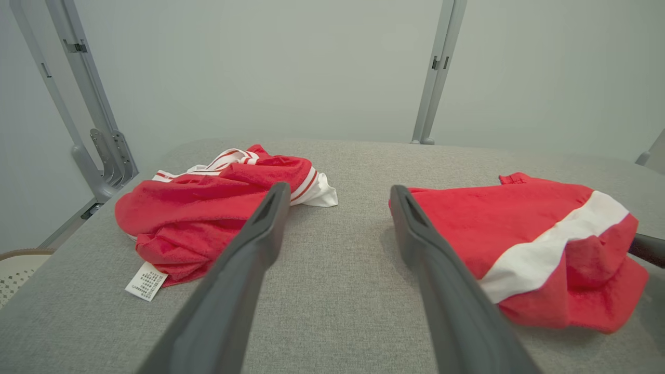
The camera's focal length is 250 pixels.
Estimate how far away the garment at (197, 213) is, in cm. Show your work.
Real span ≈ 16.5 cm
Edges: (135, 247), (302, 158)
Span in pixels = sqrt((302 - 135)^2 + (247 - 158)^2) = 189 px
Distance = focal length * real span / span in pixels = 250 * 16.5 / 189 = 21.8 cm
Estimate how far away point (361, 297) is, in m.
0.220
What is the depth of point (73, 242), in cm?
26.9
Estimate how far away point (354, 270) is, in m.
0.240
